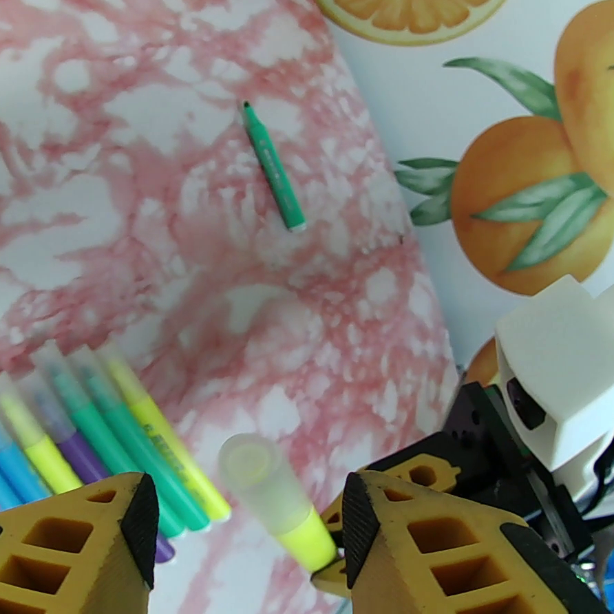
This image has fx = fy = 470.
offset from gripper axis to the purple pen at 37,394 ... 8.9 cm left and 6.0 cm down.
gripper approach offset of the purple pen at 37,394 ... 8.8 cm.
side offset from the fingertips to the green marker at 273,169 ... 4.1 cm right.
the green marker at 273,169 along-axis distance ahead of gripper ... 32.2 cm.
